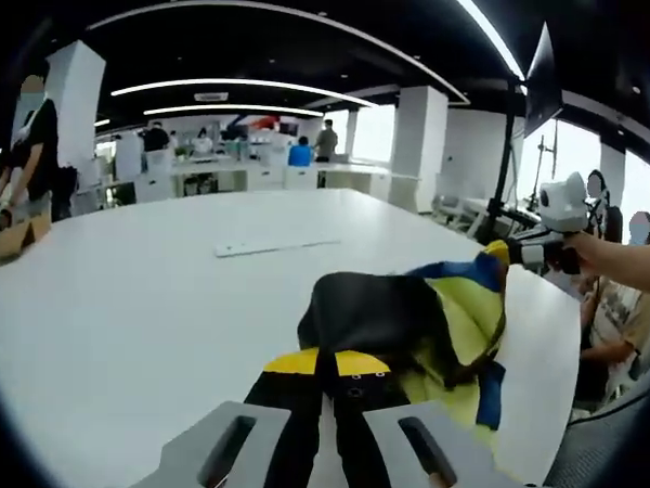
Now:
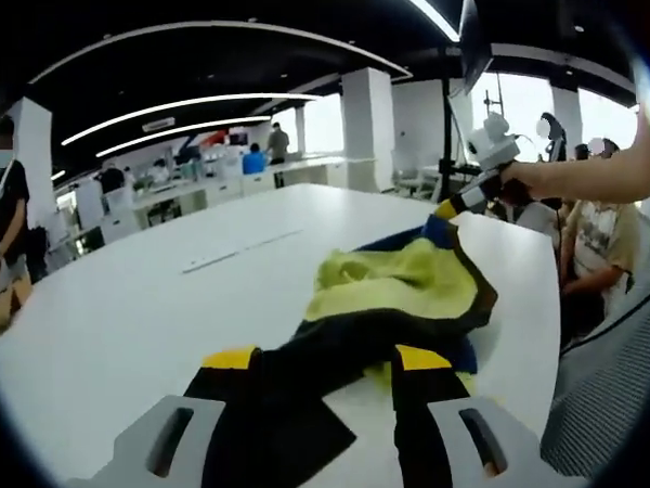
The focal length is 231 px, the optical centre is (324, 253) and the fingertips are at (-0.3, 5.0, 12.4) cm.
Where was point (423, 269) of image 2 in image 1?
[458, 305]
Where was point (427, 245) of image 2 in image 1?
[469, 283]
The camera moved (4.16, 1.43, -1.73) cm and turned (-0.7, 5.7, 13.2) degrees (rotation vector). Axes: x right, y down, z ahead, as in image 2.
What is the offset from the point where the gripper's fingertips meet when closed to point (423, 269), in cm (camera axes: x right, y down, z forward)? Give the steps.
In image 1: (458, 305)
Lens distortion: too large to triangulate
Depth by eye ≈ 28.2 cm
Right of the camera ≈ 12.9 cm
Down from the camera ≈ 2.0 cm
Offset = (right, down, depth) − fingertips = (12.9, 2.0, 28.2) − (-0.3, 5.0, 12.4) = (13.2, -3.0, 15.8) cm
Is that point where the fingertips would close? no
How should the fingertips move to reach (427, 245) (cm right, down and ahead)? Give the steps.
In image 1: (469, 283)
Lens distortion: too large to triangulate
Depth by eye ≈ 29.3 cm
Right of the camera ≈ 14.0 cm
Down from the camera ≈ -1.1 cm
Offset = (right, down, depth) − fingertips = (14.0, -1.1, 29.3) − (-0.3, 5.0, 12.4) = (14.3, -6.1, 16.9) cm
Is that point where the fingertips would close? no
